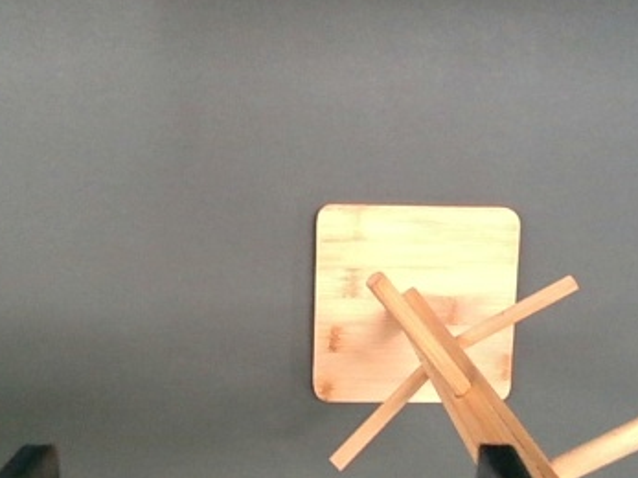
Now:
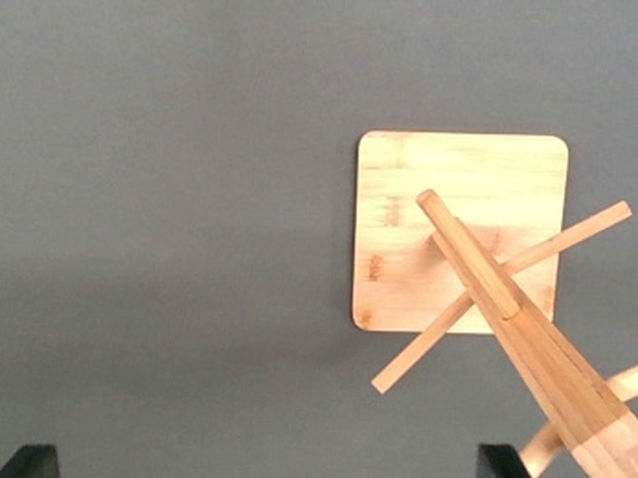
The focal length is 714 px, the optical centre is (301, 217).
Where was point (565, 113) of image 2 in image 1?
[516, 185]
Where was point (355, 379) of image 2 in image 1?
[317, 451]
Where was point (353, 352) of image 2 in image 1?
[315, 423]
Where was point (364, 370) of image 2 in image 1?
[326, 441]
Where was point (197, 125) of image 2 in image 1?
[157, 199]
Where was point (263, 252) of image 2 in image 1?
[224, 325]
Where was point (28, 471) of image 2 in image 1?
on the gripper
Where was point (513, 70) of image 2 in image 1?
[465, 144]
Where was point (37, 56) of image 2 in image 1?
out of view
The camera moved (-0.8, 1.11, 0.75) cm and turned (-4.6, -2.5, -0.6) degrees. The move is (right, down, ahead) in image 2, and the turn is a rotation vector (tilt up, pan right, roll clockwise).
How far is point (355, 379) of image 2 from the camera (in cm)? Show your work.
In image 1: (317, 451)
Lens distortion: small
With the camera's turn undone = (317, 451) rotated by (4.6, 2.5, 0.6) degrees = (345, 390)
Shift in y = 390 − 379 = 11 px
Pixels from centre = 390 − 217 = 173 px
Depth = (focal length × move down − pixels from centre × move ahead) ÷ shift = (714 × 1.11 − 173 × 0.75) ÷ 11 = (792.54 − 129.75) ÷ 11 = 662.79 ÷ 11 = 60.3 cm
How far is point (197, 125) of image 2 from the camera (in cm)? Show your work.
In image 1: (157, 199)
Lens distortion: small
With the camera's turn undone = (157, 199) rotated by (4.6, 2.5, 0.6) degrees = (189, 140)
Shift in y = 140 − 125 = 15 px
Pixels from centre = 140 − 217 = -77 px
Depth = (focal length × move down − pixels from centre × move ahead) ÷ shift = (714 × 1.11 − (-77) × 0.75) ÷ 15 = (792.54 − (-57.75)) ÷ 15 = 850.29 ÷ 15 = 56.7 cm
